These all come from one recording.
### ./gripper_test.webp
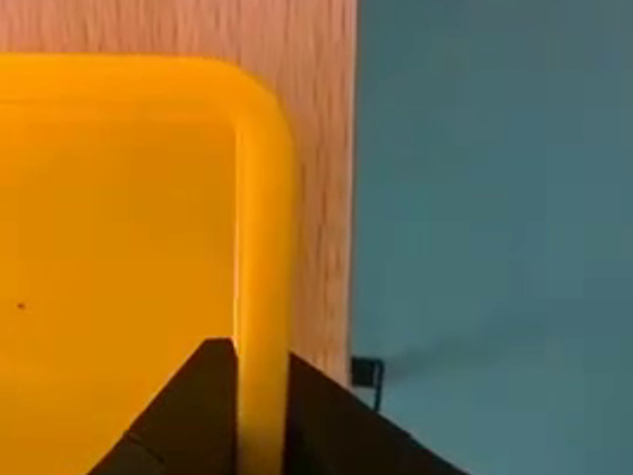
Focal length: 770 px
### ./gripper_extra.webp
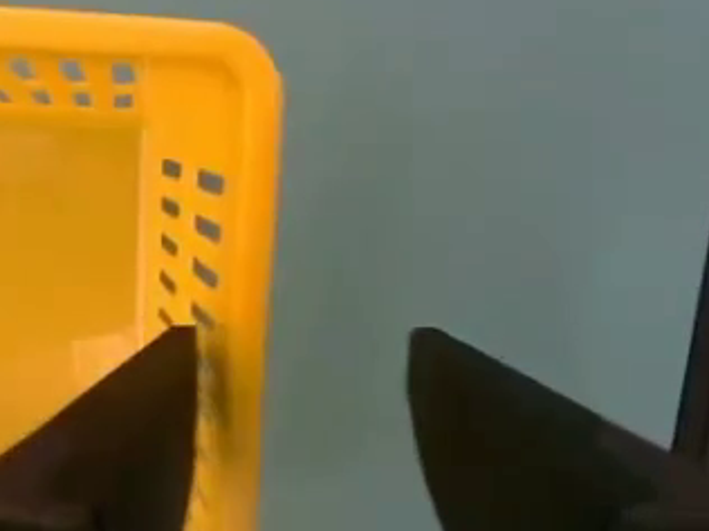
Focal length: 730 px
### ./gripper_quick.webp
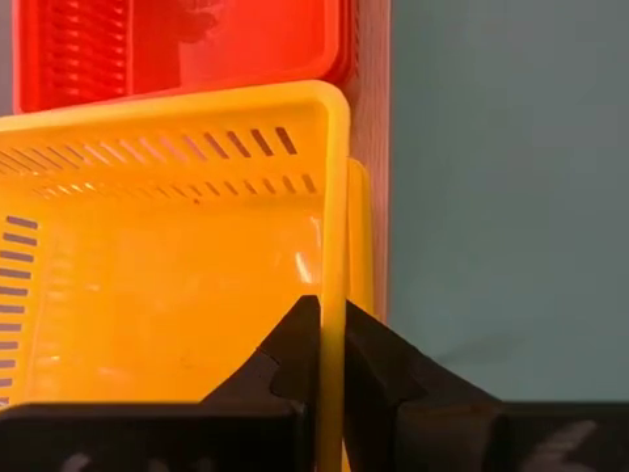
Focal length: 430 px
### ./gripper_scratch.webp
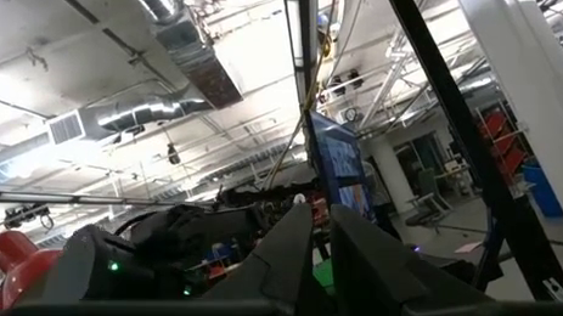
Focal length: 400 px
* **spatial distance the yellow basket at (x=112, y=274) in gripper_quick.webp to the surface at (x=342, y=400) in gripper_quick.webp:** 13.0 centimeters
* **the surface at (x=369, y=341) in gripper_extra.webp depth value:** 20.1 centimeters
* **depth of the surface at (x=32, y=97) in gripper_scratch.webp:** 287.8 centimeters
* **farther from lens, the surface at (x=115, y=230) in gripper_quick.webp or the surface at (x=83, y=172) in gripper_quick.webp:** The surface at (x=115, y=230) in gripper_quick.webp
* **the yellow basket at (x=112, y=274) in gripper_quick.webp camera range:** 17.4 centimeters
